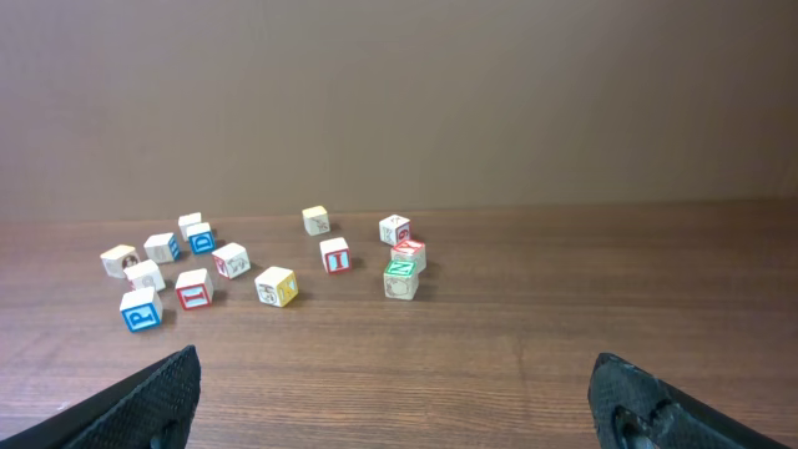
breadth of the cat cube near (231, 257):
4 cm
the bird cube near (276, 282) width, estimated:
4 cm
